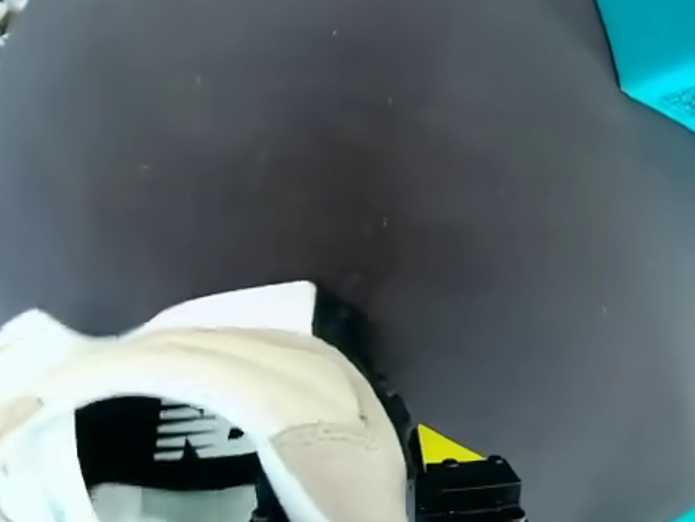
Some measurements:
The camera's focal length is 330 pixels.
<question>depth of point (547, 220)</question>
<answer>about 14.4 centimetres</answer>
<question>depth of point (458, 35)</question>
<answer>about 14.2 centimetres</answer>
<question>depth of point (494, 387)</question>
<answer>about 14.9 centimetres</answer>
